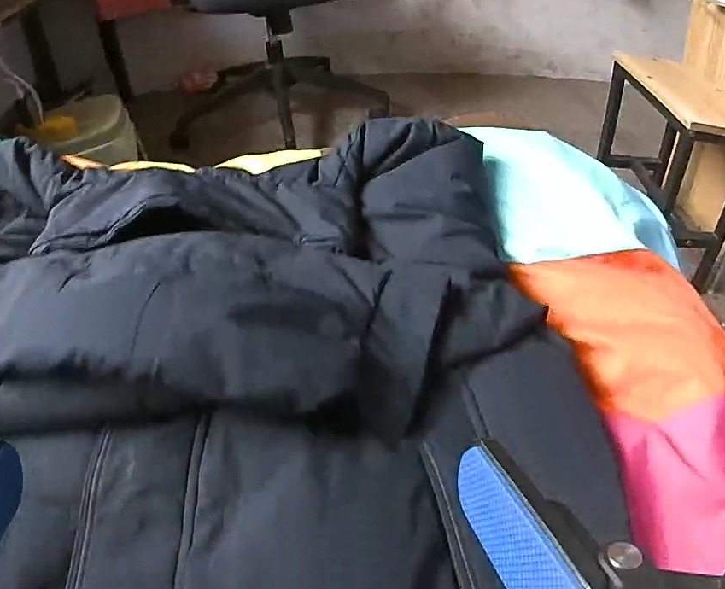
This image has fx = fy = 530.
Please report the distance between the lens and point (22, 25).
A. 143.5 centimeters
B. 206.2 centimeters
A. 143.5 centimeters
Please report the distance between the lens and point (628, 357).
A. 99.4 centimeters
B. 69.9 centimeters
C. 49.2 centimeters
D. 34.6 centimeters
D. 34.6 centimeters
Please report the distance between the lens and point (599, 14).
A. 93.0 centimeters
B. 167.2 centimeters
B. 167.2 centimeters
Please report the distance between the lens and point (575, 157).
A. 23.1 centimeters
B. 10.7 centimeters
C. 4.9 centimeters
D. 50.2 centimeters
D. 50.2 centimeters
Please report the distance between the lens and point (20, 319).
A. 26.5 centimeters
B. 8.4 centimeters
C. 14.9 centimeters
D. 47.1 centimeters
A. 26.5 centimeters
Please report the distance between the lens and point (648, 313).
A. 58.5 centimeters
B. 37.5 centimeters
B. 37.5 centimeters
